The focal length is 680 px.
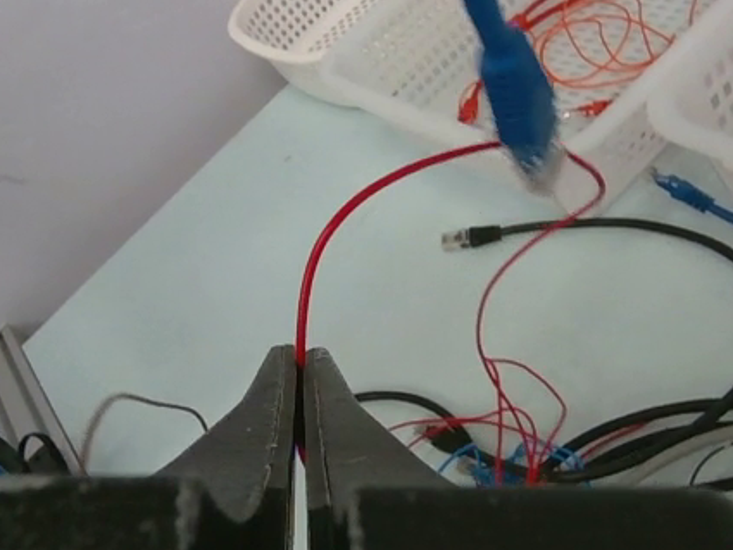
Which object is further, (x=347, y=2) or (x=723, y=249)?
(x=347, y=2)

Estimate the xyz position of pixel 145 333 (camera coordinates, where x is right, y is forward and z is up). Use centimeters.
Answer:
(-20.1, 59.9, -5.3)

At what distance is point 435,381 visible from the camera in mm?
444

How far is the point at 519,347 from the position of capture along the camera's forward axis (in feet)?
1.424

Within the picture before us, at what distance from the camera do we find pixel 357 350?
1.593ft

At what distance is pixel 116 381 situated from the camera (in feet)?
1.891

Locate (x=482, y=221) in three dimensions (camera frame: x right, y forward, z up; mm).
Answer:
(84, 509, 39)

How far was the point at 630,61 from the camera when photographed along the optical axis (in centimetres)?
53.3

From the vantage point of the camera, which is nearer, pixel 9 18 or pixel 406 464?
pixel 406 464

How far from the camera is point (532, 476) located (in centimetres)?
36.9

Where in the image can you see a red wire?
(306, 292)

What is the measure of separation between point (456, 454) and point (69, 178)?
1.670 feet

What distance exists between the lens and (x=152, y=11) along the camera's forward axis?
676 millimetres

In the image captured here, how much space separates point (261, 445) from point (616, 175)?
1.287ft

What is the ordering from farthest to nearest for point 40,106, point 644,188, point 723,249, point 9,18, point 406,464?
point 40,106 → point 9,18 → point 644,188 → point 723,249 → point 406,464

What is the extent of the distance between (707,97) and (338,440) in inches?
14.59

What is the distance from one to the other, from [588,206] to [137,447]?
1.245 ft

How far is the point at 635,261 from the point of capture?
437 millimetres
